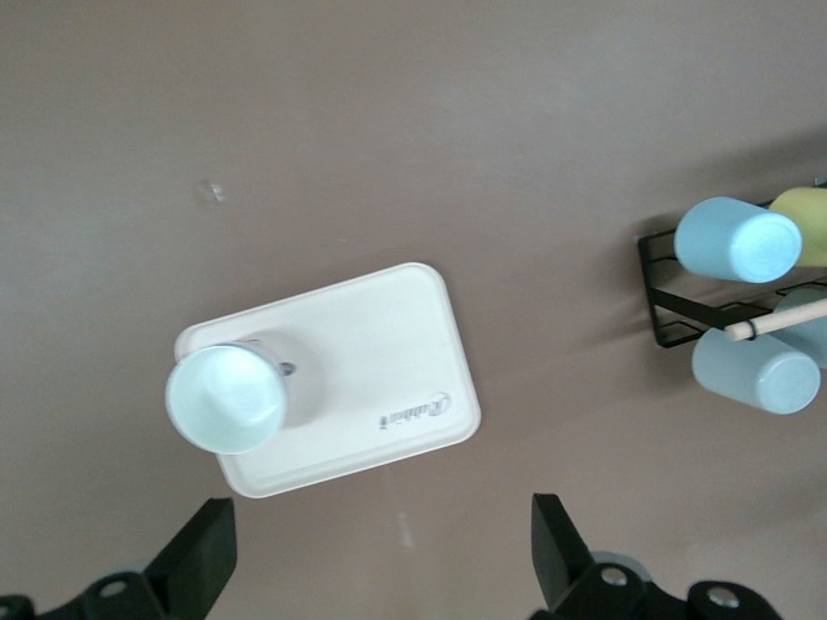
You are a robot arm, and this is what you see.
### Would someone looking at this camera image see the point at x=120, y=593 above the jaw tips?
no

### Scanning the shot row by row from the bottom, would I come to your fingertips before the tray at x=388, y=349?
yes

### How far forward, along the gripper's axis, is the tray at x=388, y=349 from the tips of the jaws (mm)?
404 mm

